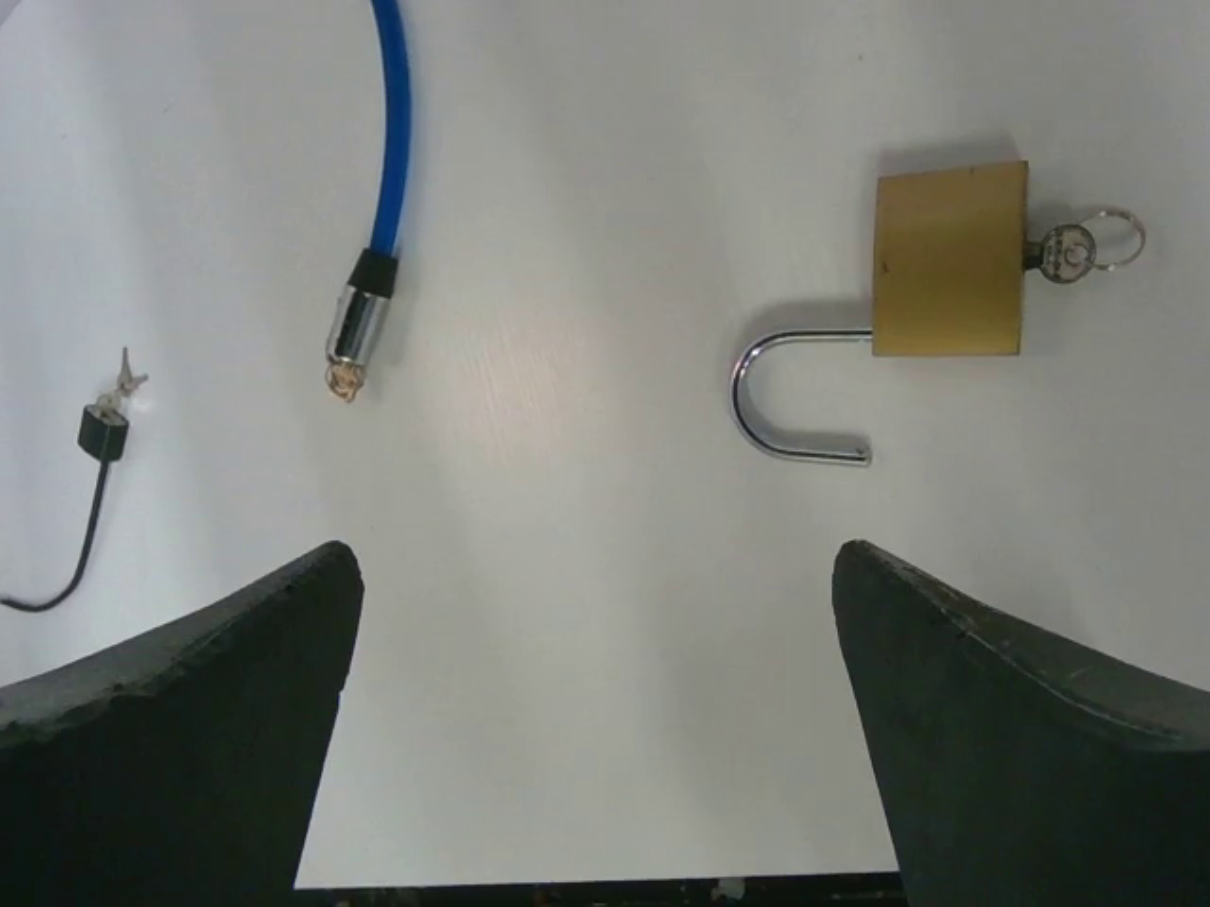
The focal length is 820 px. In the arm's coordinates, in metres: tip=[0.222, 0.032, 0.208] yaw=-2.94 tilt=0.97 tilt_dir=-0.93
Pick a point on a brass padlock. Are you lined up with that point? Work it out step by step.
Brass padlock: pixel (953, 254)
Going straight down, the gripper lands at: (872, 476)
Error right in the image ≈ 0.032 m
Error up in the image ≈ 0.081 m
Image right, in the arm's axes = (cos(yaw), sin(yaw)) = (cos(-2.94), sin(-2.94)) = (-0.980, -0.200)
Image up, in the arm's axes = (-sin(yaw), cos(yaw)) = (0.200, -0.980)
Move = error right × image right + error up × image up = 0.032 × (-0.980, -0.200) + 0.081 × (0.200, -0.980) = (-0.015, -0.086) m
Goal = tip + move = (0.222, 0.032) + (-0.015, -0.086) = (0.207, -0.054) m
Length of the move = √((-0.015)² + (-0.086)²) = 0.087 m
Lined up (within 0.02 m)? 0.087 ≥ 0.02, so no
